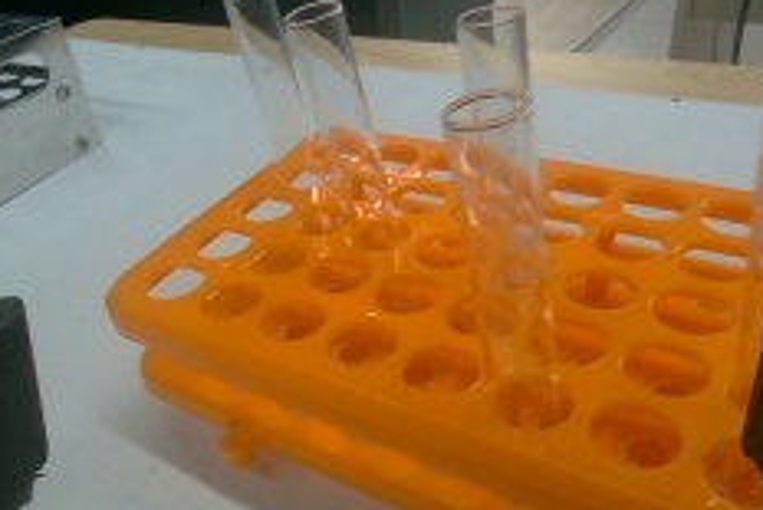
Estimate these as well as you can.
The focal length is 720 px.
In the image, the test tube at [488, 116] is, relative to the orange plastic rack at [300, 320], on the right.
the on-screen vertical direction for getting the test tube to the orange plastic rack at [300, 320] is down
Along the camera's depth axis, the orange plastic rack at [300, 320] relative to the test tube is farther.
